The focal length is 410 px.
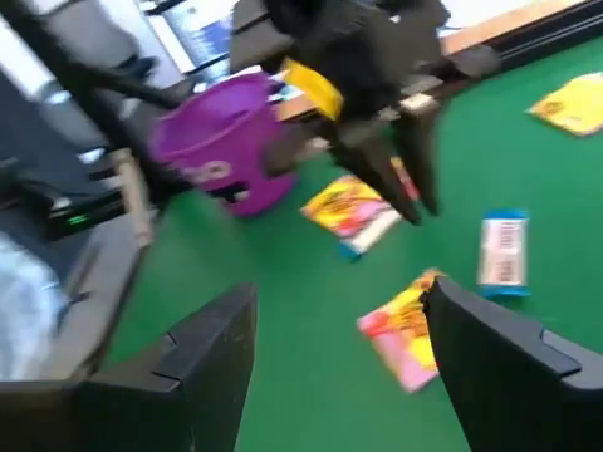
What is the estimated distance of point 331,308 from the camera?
380mm

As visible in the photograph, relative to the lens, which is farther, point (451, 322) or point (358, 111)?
point (358, 111)

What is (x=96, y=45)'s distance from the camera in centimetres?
253.9

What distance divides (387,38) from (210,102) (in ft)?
1.243

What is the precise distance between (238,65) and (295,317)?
2.043ft

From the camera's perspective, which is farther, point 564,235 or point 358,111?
point 564,235

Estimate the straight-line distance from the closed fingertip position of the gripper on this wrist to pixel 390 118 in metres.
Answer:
0.204

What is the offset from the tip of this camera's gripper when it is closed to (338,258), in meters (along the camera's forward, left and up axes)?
(0.312, -0.026, -0.015)

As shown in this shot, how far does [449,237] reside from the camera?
1.242ft

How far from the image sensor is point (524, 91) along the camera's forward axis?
48.1 centimetres

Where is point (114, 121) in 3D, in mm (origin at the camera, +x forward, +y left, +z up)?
(586, 269, 151)

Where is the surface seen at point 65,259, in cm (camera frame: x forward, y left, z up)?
(218.3, 126.3, -17.9)

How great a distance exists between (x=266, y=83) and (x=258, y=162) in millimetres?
96

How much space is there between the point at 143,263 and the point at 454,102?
476 millimetres

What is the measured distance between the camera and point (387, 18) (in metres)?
0.219

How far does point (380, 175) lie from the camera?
27.7 centimetres

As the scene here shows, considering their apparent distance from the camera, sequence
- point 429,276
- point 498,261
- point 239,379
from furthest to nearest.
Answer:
point 429,276, point 498,261, point 239,379

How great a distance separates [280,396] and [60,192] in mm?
597

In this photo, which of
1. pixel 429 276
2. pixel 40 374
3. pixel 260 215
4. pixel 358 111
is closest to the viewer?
pixel 358 111

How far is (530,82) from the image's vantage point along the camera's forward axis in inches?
19.21

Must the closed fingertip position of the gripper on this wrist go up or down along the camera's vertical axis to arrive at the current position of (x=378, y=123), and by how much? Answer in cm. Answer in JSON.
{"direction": "up", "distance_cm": 8.8}

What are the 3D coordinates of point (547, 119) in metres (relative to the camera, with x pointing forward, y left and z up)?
(0.430, -0.264, 0.114)

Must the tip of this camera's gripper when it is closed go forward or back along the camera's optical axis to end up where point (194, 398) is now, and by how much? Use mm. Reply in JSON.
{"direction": "back", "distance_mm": 49}

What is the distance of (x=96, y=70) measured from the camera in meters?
0.549

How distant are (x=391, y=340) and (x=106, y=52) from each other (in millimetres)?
2900

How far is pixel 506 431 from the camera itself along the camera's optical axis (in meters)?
0.069

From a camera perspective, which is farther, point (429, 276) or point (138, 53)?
point (138, 53)
